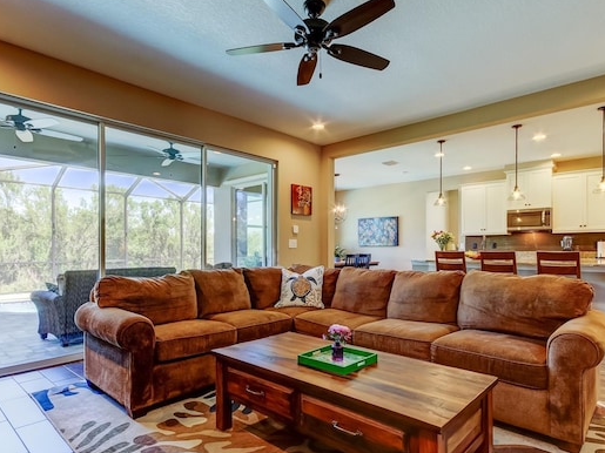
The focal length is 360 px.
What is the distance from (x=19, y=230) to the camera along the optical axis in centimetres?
332

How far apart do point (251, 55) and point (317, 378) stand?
2.74m

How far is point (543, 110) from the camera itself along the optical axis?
3.95 m

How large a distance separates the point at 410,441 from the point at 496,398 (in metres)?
1.13

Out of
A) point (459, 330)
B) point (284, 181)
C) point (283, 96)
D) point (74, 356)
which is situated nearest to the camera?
point (459, 330)

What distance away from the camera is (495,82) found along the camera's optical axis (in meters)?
3.76

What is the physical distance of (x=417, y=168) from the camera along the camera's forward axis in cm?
783

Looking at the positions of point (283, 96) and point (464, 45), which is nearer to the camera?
point (464, 45)

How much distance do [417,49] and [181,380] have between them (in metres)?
3.26

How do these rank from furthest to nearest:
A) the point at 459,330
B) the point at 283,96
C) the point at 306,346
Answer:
the point at 283,96
the point at 459,330
the point at 306,346

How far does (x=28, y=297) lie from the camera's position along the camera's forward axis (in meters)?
3.37

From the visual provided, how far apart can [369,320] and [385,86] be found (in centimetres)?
242

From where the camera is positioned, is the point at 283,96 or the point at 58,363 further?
the point at 283,96

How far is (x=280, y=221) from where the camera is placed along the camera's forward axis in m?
5.28

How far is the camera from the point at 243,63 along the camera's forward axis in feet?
11.0

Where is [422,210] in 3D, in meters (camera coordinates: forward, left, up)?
(8.99, -2.98, 0.39)

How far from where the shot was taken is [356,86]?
3.82m

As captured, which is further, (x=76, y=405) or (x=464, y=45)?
(x=464, y=45)

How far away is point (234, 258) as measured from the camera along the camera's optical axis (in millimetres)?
5179

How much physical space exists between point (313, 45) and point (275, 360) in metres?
2.10

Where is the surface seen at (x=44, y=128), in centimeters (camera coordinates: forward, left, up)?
(350, 253, 96)

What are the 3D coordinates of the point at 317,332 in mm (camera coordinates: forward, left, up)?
(3186, -135, -952)

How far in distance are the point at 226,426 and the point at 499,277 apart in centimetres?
234
